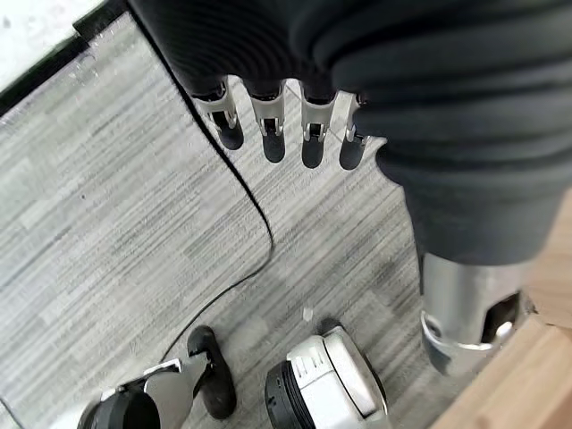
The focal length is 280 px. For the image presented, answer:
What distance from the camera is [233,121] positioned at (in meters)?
0.15

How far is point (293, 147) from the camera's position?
0.65 m

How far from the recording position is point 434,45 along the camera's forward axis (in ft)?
0.14

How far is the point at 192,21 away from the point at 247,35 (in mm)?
13

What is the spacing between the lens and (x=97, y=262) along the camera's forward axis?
61.6cm

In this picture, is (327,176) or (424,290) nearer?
(424,290)

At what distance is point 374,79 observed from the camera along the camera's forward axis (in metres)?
0.05

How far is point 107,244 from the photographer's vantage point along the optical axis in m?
0.62

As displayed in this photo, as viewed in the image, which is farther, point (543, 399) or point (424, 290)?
point (543, 399)

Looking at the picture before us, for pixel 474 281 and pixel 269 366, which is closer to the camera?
pixel 474 281

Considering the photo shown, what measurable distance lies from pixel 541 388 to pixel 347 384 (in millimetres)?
532

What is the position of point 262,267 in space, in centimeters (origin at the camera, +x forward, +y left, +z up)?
(61.1, 6.5, -8.3)

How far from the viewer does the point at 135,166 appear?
2.111 ft

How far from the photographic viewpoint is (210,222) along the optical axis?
625 mm

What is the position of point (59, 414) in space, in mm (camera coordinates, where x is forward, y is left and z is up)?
(571, 480, -382)

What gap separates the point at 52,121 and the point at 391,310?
88.8 cm

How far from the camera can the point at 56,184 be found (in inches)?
25.18

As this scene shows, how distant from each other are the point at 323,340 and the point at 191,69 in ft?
0.89

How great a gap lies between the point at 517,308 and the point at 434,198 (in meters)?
0.05

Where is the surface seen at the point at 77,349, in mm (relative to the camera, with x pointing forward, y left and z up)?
(590, 453, -252)

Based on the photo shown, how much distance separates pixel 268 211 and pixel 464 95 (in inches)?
23.15
